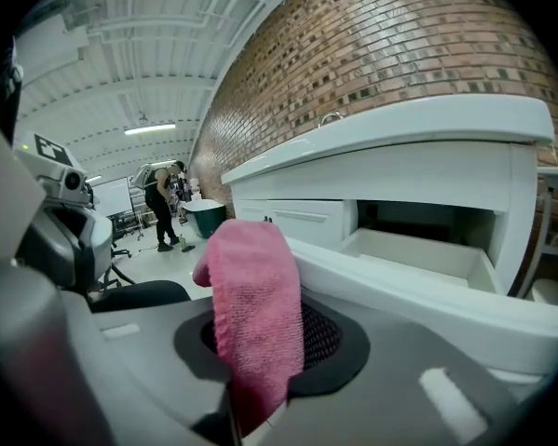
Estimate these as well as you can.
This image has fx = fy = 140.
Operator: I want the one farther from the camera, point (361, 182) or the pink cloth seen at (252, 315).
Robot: Point (361, 182) is deeper.
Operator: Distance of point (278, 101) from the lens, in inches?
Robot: Point (278, 101) sits about 34.7 in away.
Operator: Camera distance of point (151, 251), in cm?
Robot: Roughly 200.3 cm from the viewpoint.
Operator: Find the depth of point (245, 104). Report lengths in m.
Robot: About 1.208 m from the camera.
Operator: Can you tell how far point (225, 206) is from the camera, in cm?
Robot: It's 240.6 cm away.
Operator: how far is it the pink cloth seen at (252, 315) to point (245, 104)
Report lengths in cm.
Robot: roughly 177.2 cm
